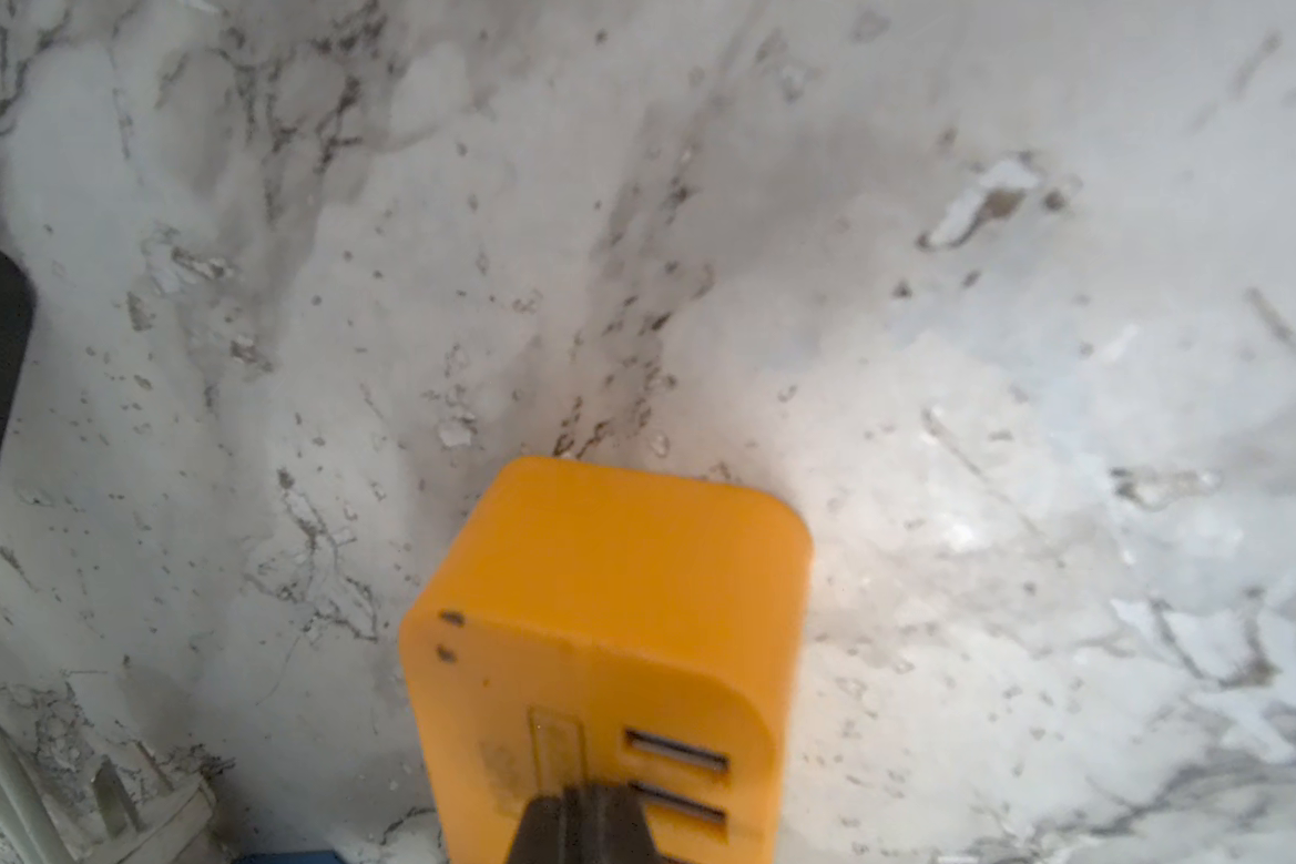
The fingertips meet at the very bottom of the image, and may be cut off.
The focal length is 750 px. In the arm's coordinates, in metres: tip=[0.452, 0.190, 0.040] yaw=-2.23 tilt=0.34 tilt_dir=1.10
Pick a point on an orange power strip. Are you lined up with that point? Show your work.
Orange power strip: pixel (604, 620)
Spot straight below the gripper: (572, 825)
Offset right in the image ≈ 0.002 m
Offset up in the image ≈ 0.030 m
Image right, in the arm's axes = (cos(yaw), sin(yaw)) = (cos(-2.23), sin(-2.23)) = (-0.612, -0.790)
Image up, in the arm's axes = (-sin(yaw), cos(yaw)) = (0.790, -0.612)
Move = offset right × image right + offset up × image up = 0.002 × (-0.612, -0.790) + 0.030 × (0.790, -0.612) = (0.022, -0.020) m
New position = tip + move = (0.452, 0.190) + (0.022, -0.020) = (0.474, 0.170) m
Length of the move = √(0.022² + (-0.020)²) = 0.030 m
Lined up (within 0.02 m)? 0.030 ≥ 0.02, so no
